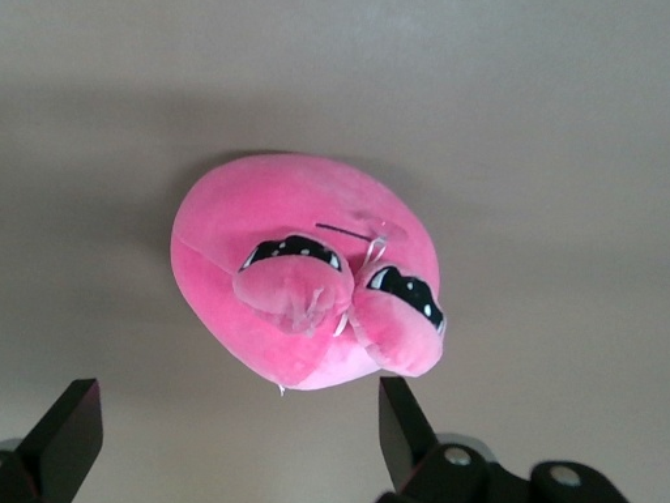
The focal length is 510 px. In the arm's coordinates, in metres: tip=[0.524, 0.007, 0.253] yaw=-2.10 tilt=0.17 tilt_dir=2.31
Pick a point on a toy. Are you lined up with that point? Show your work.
Toy: at (297, 269)
Where the gripper would land: (257, 287)
Offset right in the image ~ 0.019 m
Offset up in the image ~ 0.010 m
Image right, in the arm's axes = (cos(yaw), sin(yaw)) = (cos(-2.10), sin(-2.10)) = (-0.505, -0.863)
Image up, in the arm's axes = (-sin(yaw), cos(yaw)) = (0.863, -0.505)
Move = offset right * image right + offset up * image up = 0.019 * (-0.505, -0.863) + 0.010 * (0.863, -0.505) = (-0.001, -0.021) m
Target = tip + move = (0.524, 0.007) + (-0.001, -0.021) = (0.523, -0.014) m
Distance to move = sqrt((-0.001)**2 + (-0.021)**2) = 0.021 m
Lined up (within 0.02 m)? 0.021 >= 0.02, so no
